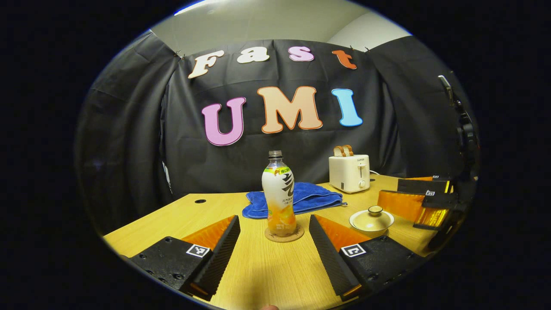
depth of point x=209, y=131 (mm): 744
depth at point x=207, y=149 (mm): 747
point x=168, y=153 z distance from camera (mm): 623
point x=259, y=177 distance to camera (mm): 756
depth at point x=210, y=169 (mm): 737
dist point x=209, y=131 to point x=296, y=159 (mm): 545
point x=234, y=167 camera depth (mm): 750
